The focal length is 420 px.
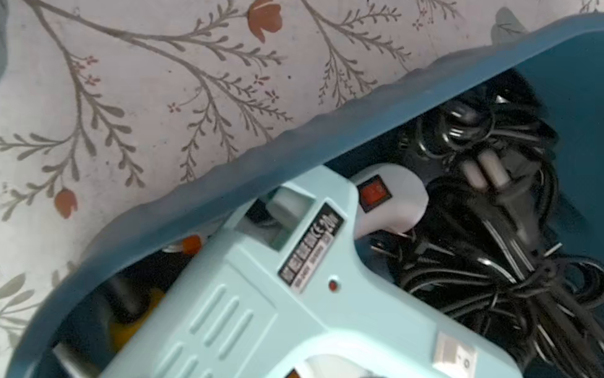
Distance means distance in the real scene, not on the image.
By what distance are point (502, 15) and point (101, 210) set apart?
0.195 meters

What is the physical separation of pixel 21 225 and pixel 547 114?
231 millimetres

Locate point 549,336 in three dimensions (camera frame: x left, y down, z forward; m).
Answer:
(-0.107, 0.060, 0.194)

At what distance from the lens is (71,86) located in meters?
0.140

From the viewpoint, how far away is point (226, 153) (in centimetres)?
16.7

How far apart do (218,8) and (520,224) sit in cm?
15.1

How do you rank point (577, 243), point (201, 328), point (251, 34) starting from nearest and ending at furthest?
point (201, 328), point (251, 34), point (577, 243)

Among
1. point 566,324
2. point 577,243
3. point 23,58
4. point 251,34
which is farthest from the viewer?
point 577,243

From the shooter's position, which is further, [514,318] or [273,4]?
[514,318]

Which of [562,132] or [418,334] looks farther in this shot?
[562,132]

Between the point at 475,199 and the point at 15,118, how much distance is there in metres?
0.182

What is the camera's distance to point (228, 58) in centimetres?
15.7

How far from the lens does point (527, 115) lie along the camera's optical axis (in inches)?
7.64

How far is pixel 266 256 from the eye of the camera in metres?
0.115

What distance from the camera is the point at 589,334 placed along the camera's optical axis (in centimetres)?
19.5

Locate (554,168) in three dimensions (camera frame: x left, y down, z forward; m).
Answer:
(-0.115, -0.009, 0.202)

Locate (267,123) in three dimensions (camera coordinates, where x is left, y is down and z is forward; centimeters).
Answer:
(1.6, -2.6, 17.0)

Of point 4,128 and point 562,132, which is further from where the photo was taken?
point 562,132

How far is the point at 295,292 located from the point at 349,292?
0.016 metres

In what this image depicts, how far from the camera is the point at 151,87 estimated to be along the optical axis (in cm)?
15.0

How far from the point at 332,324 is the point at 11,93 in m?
0.127

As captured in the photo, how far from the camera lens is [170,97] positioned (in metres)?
0.153

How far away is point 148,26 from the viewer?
0.144 meters
